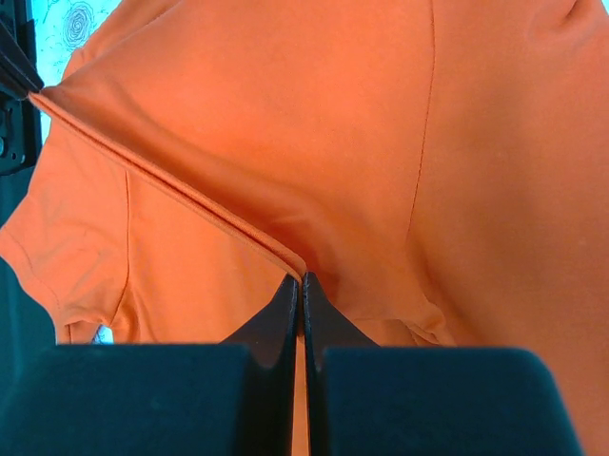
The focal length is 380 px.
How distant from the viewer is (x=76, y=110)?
0.520 ft

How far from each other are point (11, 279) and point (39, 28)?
0.220 metres

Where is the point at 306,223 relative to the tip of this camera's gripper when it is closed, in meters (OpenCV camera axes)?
(0.002, -0.023, 0.019)

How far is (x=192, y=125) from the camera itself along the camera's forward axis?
0.169m

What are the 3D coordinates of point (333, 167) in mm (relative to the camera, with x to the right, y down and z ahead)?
(13, -30, 173)

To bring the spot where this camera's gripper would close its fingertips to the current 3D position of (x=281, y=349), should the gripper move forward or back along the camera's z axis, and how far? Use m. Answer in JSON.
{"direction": "back", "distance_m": 0.074}

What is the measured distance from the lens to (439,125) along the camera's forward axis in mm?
167

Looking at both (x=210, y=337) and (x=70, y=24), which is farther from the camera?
(x=70, y=24)

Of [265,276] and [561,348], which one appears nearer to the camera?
[561,348]

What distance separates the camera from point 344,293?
0.552ft

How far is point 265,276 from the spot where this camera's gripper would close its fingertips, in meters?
0.071

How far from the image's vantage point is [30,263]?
30.9 cm

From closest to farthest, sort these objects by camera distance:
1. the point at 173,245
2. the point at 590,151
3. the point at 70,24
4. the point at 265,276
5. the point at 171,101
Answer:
1. the point at 590,151
2. the point at 171,101
3. the point at 265,276
4. the point at 173,245
5. the point at 70,24

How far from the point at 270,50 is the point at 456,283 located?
0.450 ft

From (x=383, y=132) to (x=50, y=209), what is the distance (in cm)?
28.1

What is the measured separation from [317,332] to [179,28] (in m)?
0.155

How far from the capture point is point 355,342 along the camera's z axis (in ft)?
0.265

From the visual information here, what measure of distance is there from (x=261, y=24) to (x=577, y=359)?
7.93 inches

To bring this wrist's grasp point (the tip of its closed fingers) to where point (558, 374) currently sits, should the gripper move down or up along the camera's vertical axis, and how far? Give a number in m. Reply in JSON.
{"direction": "down", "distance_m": 0.040}

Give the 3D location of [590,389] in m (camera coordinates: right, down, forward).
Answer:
(0.117, 0.064, 0.152)

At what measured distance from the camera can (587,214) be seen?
147mm

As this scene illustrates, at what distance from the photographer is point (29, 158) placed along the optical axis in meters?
0.319

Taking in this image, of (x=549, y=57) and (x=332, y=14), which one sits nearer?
(x=549, y=57)

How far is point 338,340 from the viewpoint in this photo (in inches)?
3.20

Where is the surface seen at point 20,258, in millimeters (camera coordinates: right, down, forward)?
(-241, 23, 313)

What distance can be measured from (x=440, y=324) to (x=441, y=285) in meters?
0.018

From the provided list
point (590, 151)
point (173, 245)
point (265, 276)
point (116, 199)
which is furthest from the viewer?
point (116, 199)
